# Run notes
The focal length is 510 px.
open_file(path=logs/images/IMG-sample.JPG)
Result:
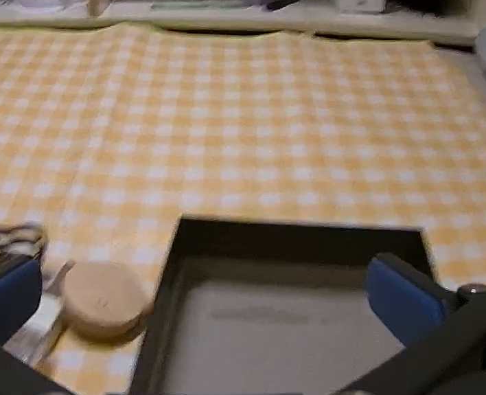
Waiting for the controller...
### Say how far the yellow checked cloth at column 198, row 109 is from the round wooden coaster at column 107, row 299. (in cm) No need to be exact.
32 cm

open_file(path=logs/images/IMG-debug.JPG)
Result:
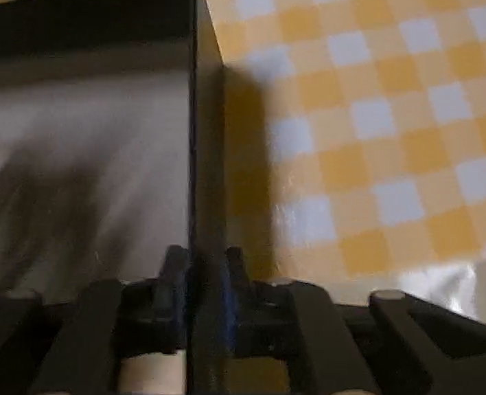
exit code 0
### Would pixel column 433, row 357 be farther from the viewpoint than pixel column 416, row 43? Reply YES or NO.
NO

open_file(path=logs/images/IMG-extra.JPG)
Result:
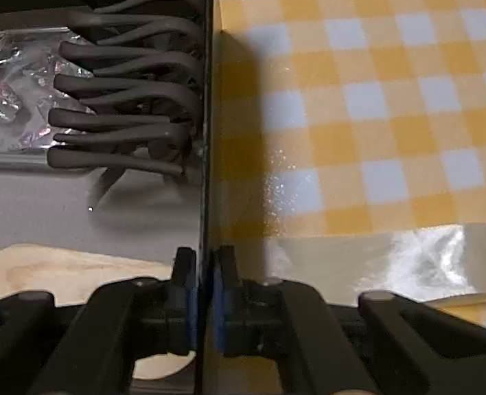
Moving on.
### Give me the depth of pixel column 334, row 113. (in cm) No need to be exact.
23 cm

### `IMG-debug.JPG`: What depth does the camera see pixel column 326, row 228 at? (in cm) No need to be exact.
21 cm

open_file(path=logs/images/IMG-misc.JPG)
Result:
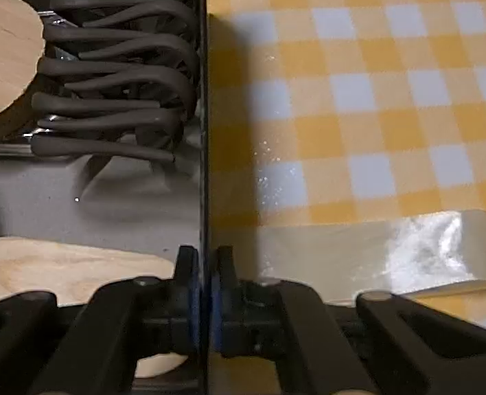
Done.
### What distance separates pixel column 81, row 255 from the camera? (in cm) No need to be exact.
17 cm

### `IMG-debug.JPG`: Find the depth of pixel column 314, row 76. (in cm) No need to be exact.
23 cm

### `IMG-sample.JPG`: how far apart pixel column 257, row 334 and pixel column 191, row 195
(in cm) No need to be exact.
18 cm

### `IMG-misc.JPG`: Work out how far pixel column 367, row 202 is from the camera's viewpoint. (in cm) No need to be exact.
21 cm

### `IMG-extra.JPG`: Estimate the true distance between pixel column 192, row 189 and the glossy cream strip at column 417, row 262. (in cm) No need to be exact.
10 cm

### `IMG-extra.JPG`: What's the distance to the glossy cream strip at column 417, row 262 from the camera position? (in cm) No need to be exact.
20 cm

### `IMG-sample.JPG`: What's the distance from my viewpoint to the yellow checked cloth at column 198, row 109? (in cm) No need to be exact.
63 cm

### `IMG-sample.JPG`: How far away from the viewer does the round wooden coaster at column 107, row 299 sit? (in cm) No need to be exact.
38 cm

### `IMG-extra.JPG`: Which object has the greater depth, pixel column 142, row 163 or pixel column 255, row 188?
pixel column 255, row 188

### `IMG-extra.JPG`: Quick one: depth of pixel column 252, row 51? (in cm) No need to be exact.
24 cm

